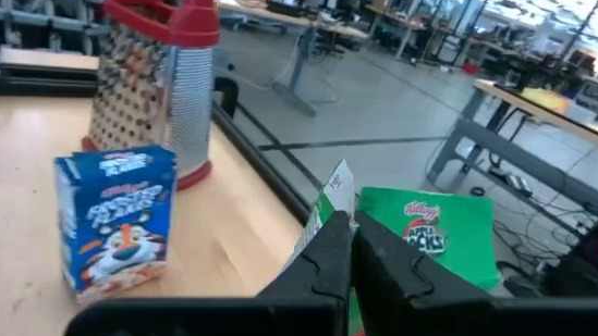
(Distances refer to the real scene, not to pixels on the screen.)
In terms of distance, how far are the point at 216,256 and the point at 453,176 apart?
9.533ft

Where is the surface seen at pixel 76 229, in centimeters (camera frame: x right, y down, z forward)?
(-15.4, 4.3, 25.0)

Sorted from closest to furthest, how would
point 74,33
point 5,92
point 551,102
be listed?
point 5,92 < point 74,33 < point 551,102

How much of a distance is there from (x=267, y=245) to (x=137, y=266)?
148mm

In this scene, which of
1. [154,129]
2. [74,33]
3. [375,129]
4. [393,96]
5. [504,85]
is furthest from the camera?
[393,96]

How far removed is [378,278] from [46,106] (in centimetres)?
59.1

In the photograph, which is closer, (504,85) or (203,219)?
(203,219)

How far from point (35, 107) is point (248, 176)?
31.2 cm

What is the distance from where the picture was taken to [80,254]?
26.1 centimetres

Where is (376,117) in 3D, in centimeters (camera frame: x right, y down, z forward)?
(80.6, -52.0, 362.6)

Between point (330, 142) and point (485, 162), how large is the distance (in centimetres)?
131.6

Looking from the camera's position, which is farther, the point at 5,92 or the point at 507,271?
the point at 507,271

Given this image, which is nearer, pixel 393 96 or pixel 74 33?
pixel 74 33

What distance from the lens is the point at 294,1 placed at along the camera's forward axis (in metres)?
2.694

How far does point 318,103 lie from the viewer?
3.463m

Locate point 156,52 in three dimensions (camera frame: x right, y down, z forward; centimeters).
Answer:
(-14.5, -11.8, 36.3)

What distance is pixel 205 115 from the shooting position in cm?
43.9

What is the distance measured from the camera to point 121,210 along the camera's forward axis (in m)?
0.267

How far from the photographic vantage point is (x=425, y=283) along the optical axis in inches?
2.43

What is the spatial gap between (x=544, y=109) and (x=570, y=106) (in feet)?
0.947

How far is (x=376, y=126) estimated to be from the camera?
3.416 metres

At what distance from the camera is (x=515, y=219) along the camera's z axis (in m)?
2.540

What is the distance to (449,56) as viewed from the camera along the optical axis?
220.22 inches
